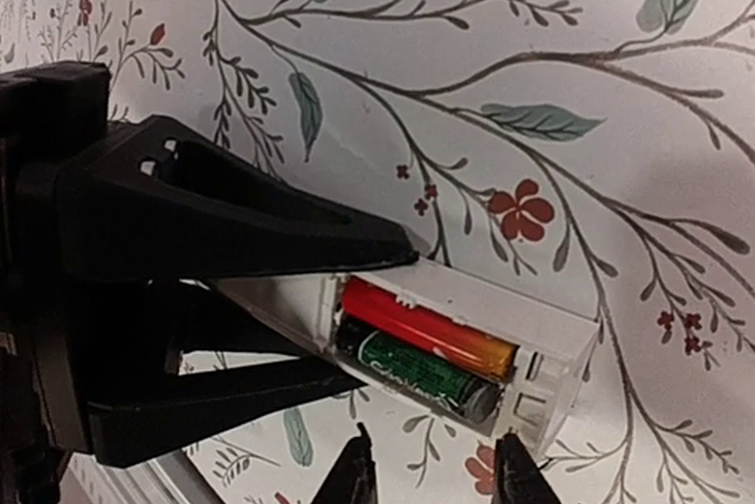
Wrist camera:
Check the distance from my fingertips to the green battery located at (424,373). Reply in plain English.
Straight-line range from the fingertips to the green battery located at (424,373): 0.023 m.

